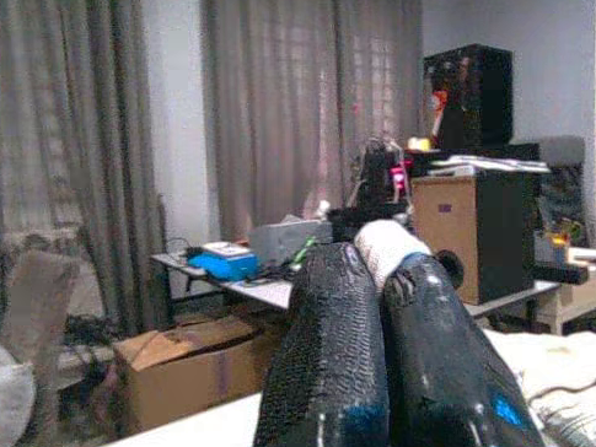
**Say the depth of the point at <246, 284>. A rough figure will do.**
157 centimeters

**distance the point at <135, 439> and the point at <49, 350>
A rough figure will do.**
68 centimeters

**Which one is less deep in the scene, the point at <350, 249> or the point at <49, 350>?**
the point at <350, 249>

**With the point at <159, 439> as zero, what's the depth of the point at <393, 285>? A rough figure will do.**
-64 centimeters

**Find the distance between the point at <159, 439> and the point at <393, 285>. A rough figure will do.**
74 centimeters

